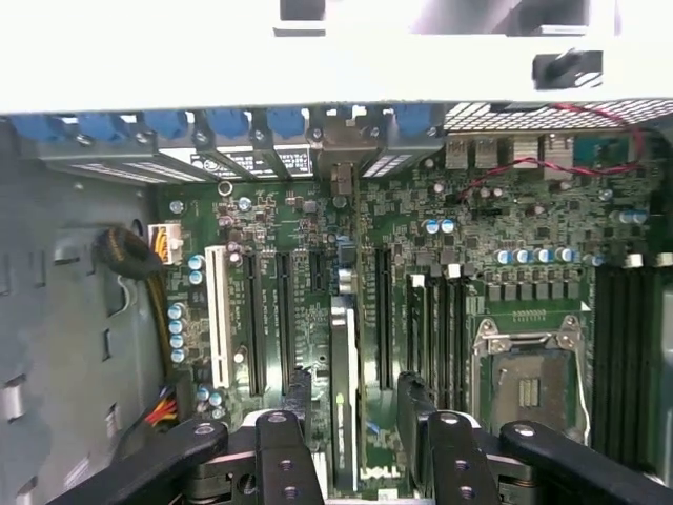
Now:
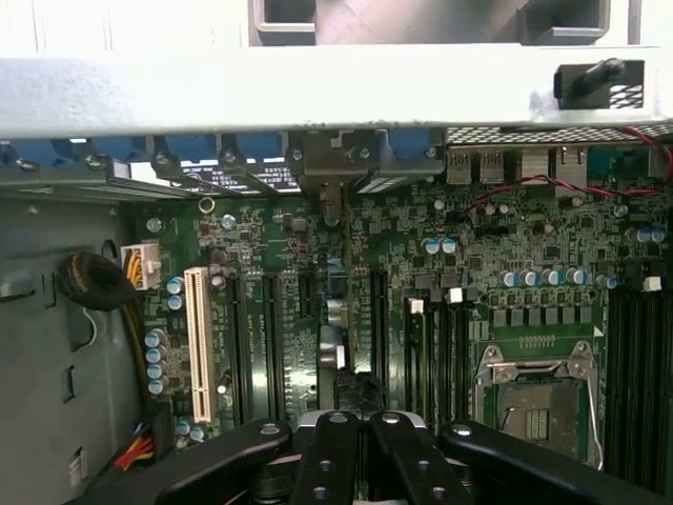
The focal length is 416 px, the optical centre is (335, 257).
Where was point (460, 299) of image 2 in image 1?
[457, 274]
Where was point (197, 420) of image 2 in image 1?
[216, 386]
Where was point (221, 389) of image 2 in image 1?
[238, 358]
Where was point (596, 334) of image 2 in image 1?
[583, 308]
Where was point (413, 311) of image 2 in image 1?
[415, 285]
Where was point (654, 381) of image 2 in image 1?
[637, 352]
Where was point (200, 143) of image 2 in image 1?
[235, 120]
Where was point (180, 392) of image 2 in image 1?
[199, 362]
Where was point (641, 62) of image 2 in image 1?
[600, 52]
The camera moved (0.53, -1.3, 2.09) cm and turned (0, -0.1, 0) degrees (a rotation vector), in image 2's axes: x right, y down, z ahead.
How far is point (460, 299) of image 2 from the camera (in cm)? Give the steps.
In image 1: (457, 274)
Lens distortion: small
Without the rotation = (457, 274) rotated by (0, 0.1, 0) degrees = (458, 274)
Disparity in y = 274 - 299 = -25 px
Pixels from centre = 274 - 257 = 17 px
Depth = (focal length * move down - pixels from centre * move ahead) / disparity = (416 * (-1.3) - 17 * 2.09) / (-25) = (-540.8 - 35.53) / (-25) = -576.33 / (-25) = 23.1 cm
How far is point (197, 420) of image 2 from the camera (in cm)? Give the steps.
In image 1: (216, 386)
Lens distortion: small
Without the rotation = (216, 386) rotated by (0, 0.1, 0) degrees = (217, 386)
Disparity in y = 386 - 420 = -34 px
Pixels from centre = 386 - 257 = 129 px
Depth = (focal length * move down - pixels from centre * move ahead) / disparity = (416 * (-1.3) - 129 * 2.09) / (-34) = (-540.8 - 269.61) / (-34) = -810.41 / (-34) = 23.8 cm
